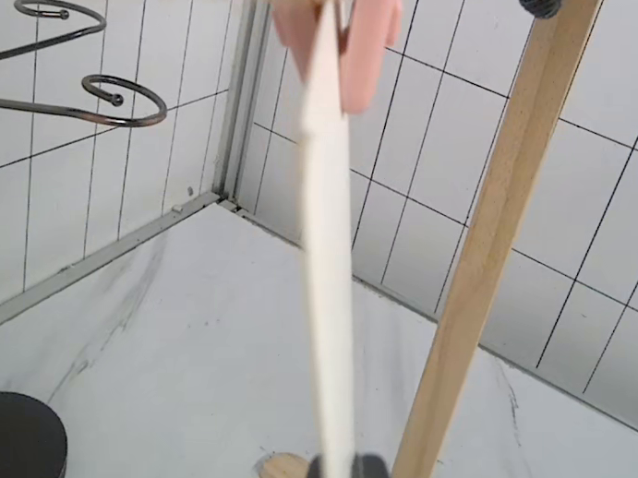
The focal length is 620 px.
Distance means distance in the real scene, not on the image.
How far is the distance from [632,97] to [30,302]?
62.6 cm

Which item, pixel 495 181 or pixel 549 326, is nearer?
pixel 495 181

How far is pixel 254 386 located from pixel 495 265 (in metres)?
0.309

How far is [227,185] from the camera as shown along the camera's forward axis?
2.966 ft

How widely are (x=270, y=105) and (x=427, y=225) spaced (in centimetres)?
25.9

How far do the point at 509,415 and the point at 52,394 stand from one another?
1.411 ft

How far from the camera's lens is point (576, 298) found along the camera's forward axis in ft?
2.357

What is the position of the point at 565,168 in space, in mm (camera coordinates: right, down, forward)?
(269, -74, 666)

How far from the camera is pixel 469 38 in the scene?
0.668 m

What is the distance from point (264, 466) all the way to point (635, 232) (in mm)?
436

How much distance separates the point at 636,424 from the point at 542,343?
128mm

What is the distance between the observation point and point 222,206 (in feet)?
2.750

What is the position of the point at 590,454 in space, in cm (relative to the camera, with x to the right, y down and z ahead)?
(26.6, 19.1, 64.2)

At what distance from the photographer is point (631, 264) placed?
0.675m

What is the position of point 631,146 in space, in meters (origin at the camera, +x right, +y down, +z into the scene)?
(0.324, -0.092, 0.628)

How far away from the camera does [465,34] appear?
669 millimetres

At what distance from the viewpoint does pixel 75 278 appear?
26.37 inches

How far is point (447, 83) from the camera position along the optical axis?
2.304 feet

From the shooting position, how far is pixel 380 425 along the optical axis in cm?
61.0
